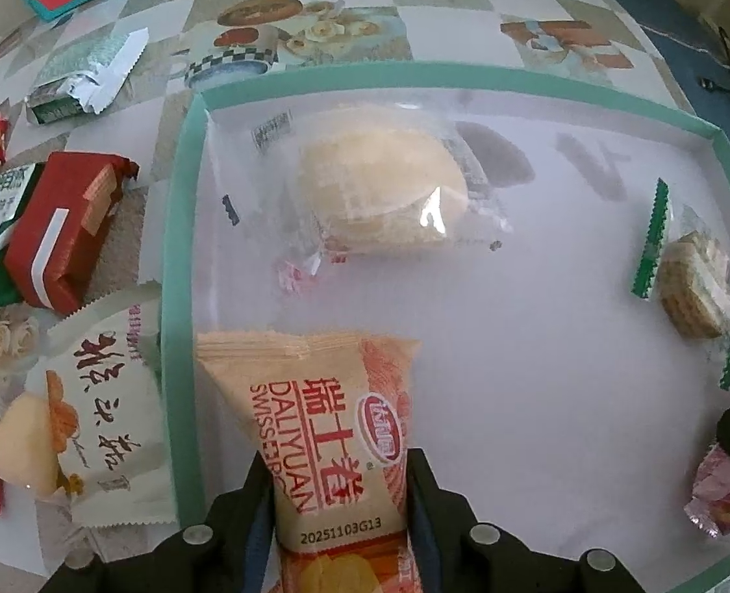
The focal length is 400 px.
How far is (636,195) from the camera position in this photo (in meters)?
0.166

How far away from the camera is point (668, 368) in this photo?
0.141 m

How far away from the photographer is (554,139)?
0.172 meters

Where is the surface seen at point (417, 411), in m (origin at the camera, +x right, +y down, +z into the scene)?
(0.019, 0.039, 0.134)

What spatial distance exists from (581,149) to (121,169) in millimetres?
218

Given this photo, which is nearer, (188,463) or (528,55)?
(188,463)

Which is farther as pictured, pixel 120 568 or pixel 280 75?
pixel 280 75

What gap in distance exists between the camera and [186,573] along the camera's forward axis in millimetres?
55

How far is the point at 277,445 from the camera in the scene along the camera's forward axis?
0.090 metres

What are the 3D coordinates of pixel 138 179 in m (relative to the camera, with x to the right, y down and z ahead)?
(-0.106, -0.060, 0.163)

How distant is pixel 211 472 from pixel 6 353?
131 millimetres

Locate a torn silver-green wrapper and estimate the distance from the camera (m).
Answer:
[85,77], 0.158 m

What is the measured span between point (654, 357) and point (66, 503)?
0.877 feet

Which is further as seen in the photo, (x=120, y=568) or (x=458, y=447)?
(x=458, y=447)

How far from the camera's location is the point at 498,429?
13.2 centimetres

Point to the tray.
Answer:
(178, 223)

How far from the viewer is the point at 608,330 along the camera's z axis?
145 millimetres

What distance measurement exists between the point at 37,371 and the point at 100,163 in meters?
0.099

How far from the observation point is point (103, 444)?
0.112m

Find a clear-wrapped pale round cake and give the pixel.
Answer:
(380,190)

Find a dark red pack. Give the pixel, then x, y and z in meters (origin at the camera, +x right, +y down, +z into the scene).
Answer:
(62, 236), at (-0.123, -0.030, 0.129)
